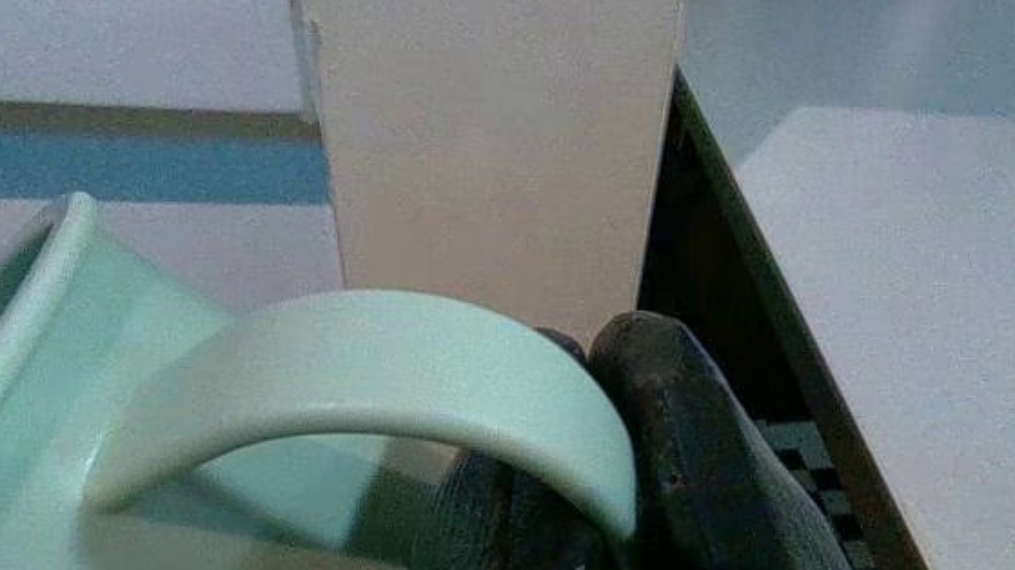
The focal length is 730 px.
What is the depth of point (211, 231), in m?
0.241
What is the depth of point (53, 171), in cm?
22.8
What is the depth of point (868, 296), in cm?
24.8
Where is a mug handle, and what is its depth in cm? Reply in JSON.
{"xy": [362, 360], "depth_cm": 6.1}
